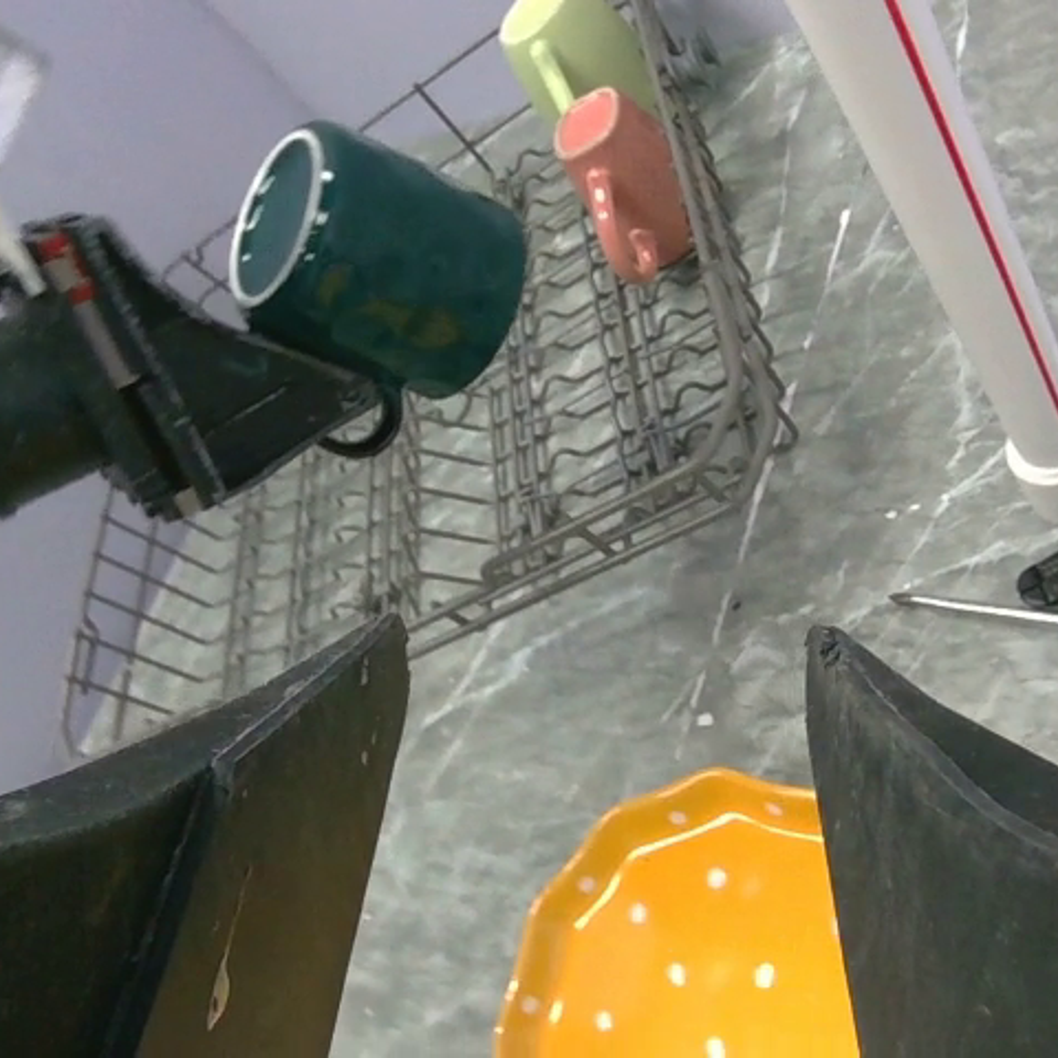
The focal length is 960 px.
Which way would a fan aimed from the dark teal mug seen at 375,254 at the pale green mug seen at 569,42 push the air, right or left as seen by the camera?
right
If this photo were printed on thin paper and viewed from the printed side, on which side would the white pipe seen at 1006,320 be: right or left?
right
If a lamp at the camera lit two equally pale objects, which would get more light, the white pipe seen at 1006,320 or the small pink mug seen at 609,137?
the white pipe
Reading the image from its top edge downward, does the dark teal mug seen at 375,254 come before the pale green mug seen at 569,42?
no
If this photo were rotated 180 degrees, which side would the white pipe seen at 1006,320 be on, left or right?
left
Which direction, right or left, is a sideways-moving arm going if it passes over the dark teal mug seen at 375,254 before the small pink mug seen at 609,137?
right
